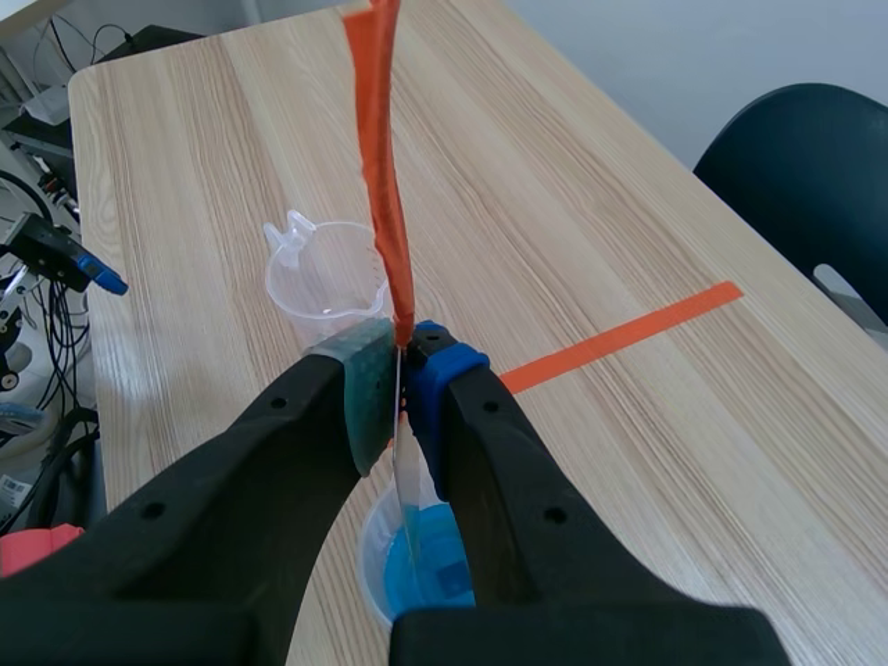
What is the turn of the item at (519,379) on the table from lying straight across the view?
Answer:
23°.
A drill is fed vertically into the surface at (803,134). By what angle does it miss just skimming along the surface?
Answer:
33°.
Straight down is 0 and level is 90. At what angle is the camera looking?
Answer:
33°.
